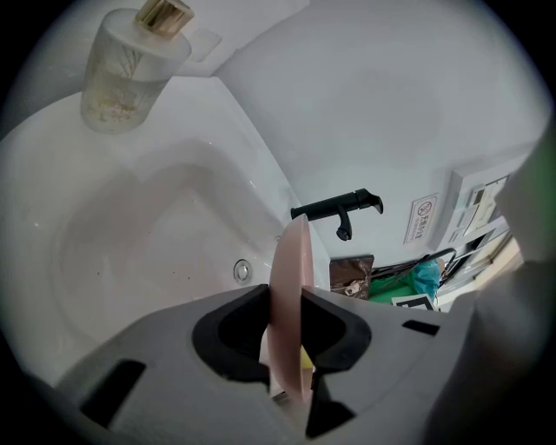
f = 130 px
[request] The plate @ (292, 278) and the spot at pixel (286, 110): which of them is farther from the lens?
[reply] The spot at pixel (286, 110)
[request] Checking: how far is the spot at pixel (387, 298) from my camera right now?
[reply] 54.6 centimetres
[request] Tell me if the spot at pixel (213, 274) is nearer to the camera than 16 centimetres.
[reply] No
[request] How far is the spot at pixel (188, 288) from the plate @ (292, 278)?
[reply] 19.0 centimetres
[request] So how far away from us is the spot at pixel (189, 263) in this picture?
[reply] 19.0 centimetres
